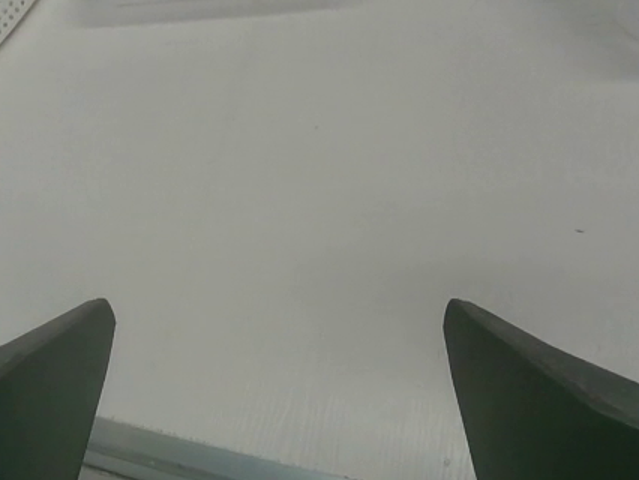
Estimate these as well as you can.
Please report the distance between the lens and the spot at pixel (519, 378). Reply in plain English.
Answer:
0.103 metres.
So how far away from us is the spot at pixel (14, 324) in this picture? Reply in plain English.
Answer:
Its depth is about 0.499 metres.
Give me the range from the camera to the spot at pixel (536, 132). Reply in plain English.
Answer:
0.426 metres, roughly.
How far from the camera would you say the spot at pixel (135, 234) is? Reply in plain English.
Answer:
0.496 metres, roughly.
